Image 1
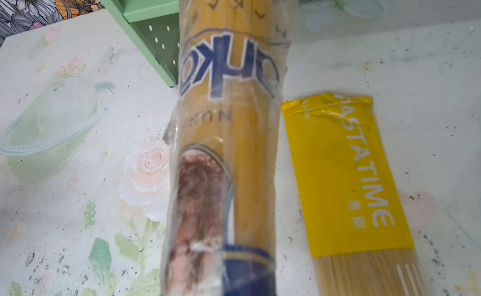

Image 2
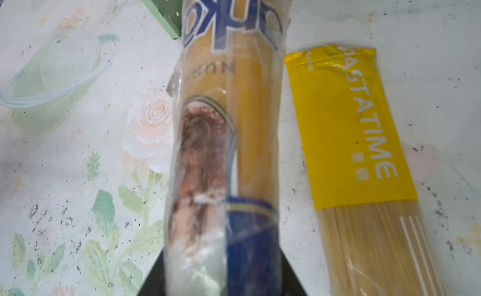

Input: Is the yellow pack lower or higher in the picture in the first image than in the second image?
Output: lower
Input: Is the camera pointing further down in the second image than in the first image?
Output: yes
